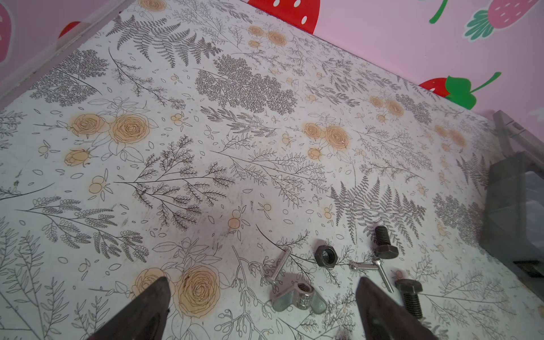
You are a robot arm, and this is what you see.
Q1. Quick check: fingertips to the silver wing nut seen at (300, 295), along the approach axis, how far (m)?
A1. The silver wing nut seen at (300, 295): 0.049 meters.

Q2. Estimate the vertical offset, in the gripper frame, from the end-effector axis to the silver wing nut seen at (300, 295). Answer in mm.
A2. It's 86 millimeters down in the gripper's frame.

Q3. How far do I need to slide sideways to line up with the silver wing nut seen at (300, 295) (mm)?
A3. 32 millimeters to the right, roughly.

